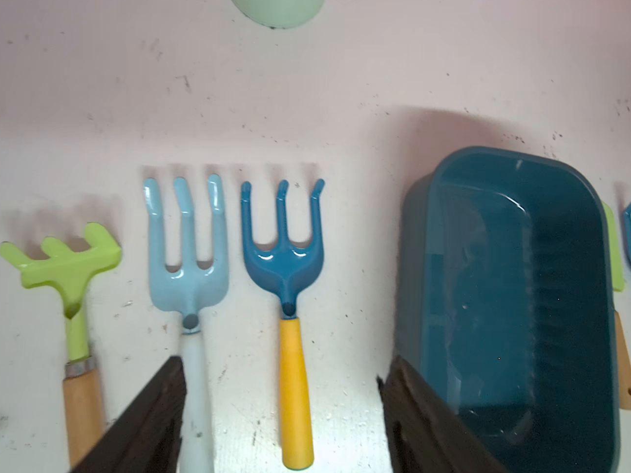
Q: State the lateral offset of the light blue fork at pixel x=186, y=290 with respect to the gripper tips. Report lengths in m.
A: 0.078m to the left
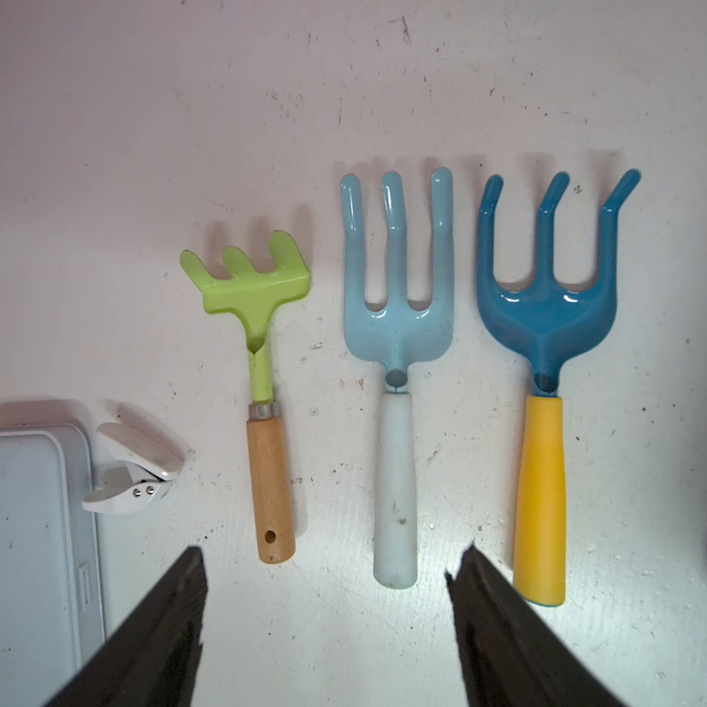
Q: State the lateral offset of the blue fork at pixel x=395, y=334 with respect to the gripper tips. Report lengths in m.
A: 0.040m to the right
